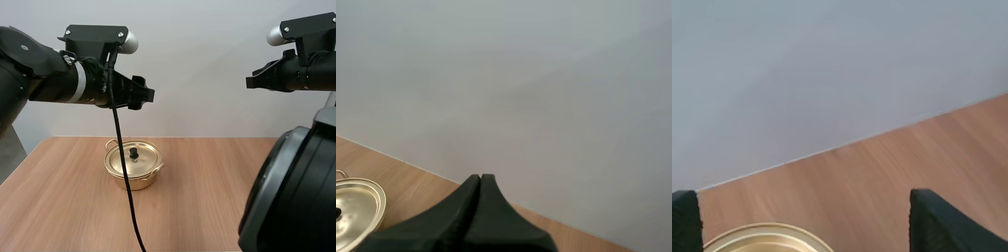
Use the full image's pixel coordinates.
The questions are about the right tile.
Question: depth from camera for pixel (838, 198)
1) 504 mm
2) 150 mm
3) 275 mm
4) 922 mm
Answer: 1

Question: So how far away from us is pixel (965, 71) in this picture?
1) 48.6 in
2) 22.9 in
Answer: 2

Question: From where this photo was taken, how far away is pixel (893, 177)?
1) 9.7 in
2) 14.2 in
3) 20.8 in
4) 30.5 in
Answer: 3

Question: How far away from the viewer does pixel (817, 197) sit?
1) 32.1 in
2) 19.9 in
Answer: 2

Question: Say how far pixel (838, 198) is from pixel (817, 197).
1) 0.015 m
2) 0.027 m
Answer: 2

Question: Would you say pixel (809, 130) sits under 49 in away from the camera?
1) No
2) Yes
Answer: 2

